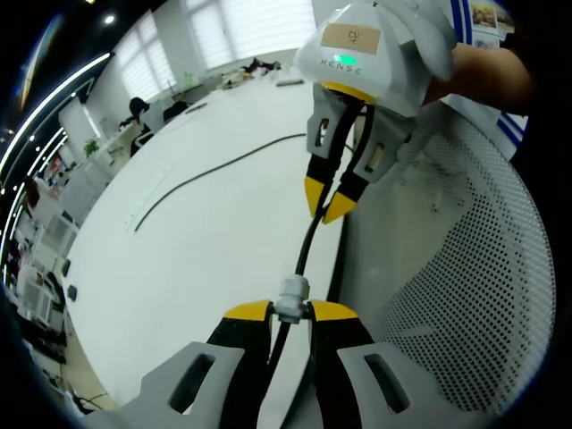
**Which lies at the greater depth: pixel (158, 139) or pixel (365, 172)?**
Pixel (158, 139)

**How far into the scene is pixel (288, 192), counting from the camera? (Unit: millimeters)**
375 mm

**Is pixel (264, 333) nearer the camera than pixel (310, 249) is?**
Yes

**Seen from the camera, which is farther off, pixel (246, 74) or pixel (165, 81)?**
Pixel (165, 81)

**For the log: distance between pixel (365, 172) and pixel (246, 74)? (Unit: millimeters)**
1584 mm

